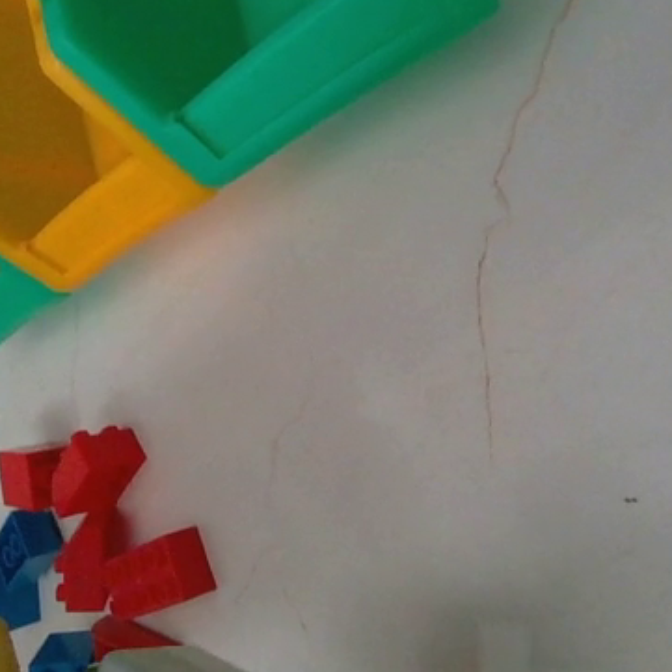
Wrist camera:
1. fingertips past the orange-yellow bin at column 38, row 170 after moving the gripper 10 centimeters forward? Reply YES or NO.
NO
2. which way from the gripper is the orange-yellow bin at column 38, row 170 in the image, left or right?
left
